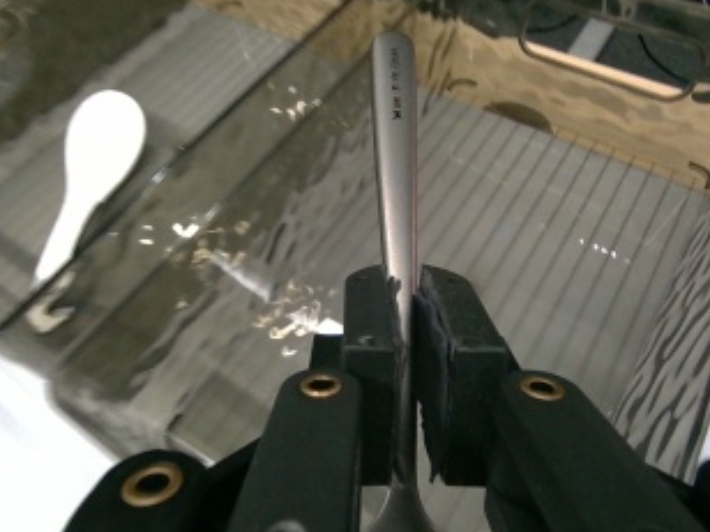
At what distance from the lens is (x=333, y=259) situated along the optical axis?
0.788 ft

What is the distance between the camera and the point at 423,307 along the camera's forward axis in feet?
0.301

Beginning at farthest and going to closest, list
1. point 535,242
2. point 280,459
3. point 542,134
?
point 542,134
point 535,242
point 280,459

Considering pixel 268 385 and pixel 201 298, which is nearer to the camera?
pixel 201 298

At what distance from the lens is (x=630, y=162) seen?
0.261 m

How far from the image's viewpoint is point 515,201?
252 millimetres

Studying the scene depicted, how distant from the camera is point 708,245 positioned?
20.1 centimetres

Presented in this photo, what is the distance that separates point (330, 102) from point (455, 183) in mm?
89

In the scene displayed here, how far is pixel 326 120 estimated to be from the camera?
0.665ft

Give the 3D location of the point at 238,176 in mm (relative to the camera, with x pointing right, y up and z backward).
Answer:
(-50, 38, -214)

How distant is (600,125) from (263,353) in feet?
0.674

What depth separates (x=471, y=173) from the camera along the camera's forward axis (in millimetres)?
262

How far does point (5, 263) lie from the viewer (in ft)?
0.828

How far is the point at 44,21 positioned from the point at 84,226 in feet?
0.404

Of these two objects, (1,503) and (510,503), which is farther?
(1,503)

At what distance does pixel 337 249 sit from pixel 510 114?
0.425 ft

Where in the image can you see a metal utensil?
(395, 141)

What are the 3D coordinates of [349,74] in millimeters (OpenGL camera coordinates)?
(-2, 78, -203)
